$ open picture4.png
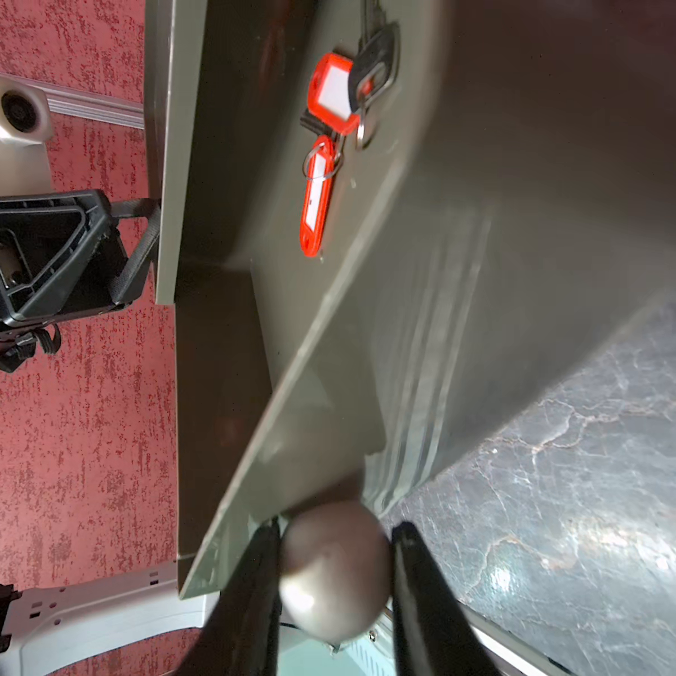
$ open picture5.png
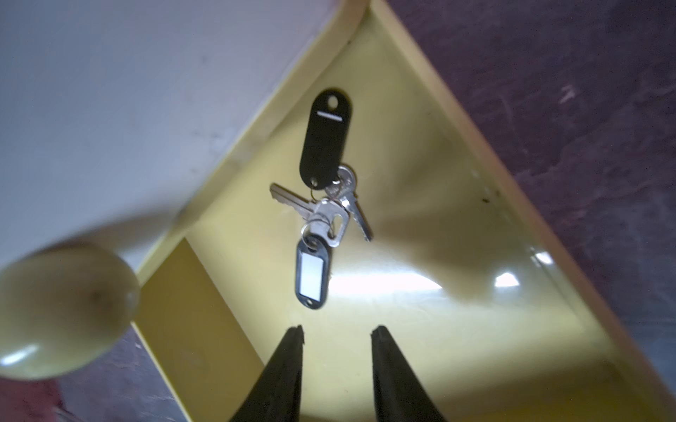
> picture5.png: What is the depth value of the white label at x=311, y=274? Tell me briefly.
Its depth is about 0.152 meters.
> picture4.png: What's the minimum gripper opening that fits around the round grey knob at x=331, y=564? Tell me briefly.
It's about 0.024 meters across.
